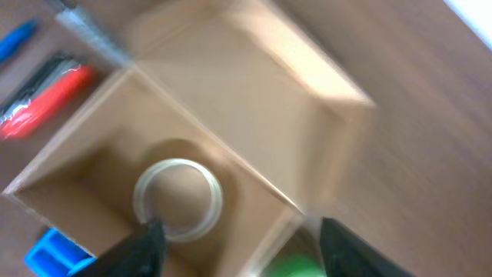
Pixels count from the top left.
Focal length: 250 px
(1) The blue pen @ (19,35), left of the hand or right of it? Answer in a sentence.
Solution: With respect to the fingers, the blue pen @ (19,35) is located on the left.
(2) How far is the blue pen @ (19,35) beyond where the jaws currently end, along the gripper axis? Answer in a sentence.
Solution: The forward distance from the fingertips along the gripper's axis to the blue pen @ (19,35) is 8.7 in.
